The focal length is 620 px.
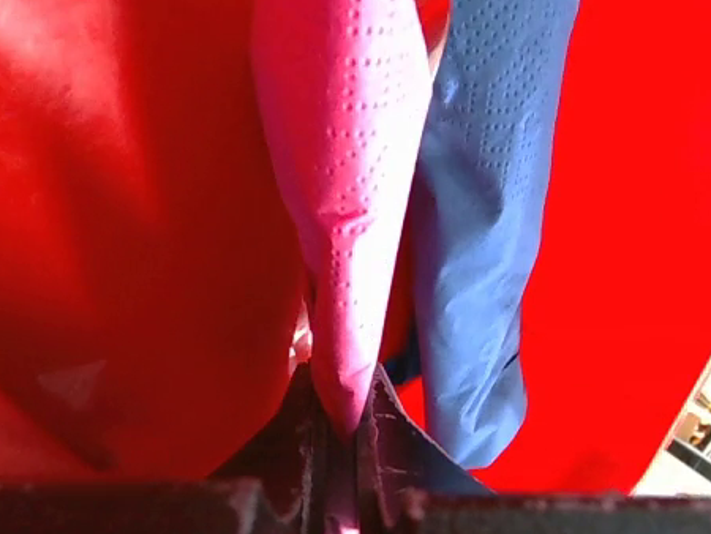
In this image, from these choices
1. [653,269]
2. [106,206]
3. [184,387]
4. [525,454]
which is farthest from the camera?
[525,454]

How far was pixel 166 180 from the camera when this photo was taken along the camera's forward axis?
0.106m

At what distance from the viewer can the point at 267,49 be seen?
8.1 centimetres

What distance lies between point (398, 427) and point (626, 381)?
12.9 centimetres

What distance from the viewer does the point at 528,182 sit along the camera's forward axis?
0.442 ft

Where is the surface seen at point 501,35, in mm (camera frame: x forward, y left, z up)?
(112, -26, 41)

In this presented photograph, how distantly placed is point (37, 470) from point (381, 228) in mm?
81

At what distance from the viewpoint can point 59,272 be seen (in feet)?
0.331

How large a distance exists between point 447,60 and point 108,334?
3.14 inches

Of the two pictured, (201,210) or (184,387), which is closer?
(201,210)

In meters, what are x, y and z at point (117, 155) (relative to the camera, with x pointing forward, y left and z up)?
(0.098, 0.038, 0.018)

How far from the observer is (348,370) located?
10.1 cm

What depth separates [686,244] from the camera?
153 millimetres

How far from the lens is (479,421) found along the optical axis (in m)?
0.192

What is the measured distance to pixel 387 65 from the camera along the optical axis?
0.249 feet

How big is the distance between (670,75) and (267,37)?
0.093 metres

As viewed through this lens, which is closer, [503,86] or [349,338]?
[349,338]

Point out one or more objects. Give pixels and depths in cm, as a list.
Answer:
- paper napkin [346,157]: 8.1 cm
